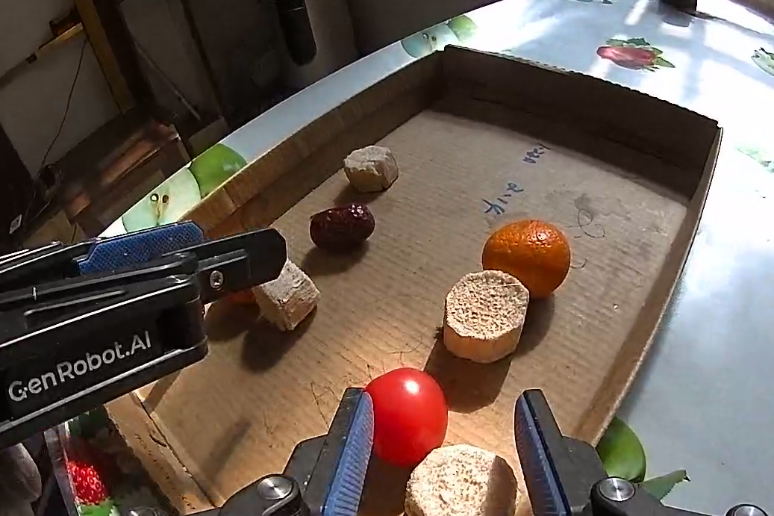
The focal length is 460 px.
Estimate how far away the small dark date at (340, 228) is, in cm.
22.6
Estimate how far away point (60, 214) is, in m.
1.15
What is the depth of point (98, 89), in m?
1.37
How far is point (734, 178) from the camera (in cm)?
23.6
